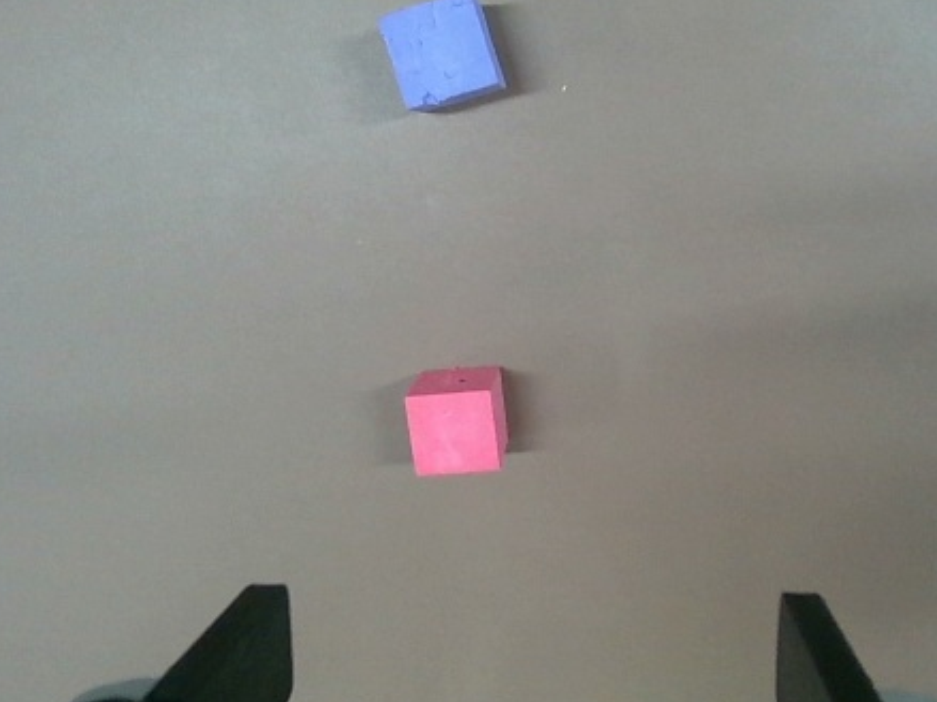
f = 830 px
in the picture, is the small foam-like cube @ (445,62) down or up relative to the red-pink cube @ (455,404)? -> up
Is the red-pink cube @ (455,404) broader than 9.1 cm? Reply YES or NO. -> NO
Is the small foam-like cube @ (445,62) too wide to fit between gripper fingers that open to 8 cm? Reply YES or NO. -> NO
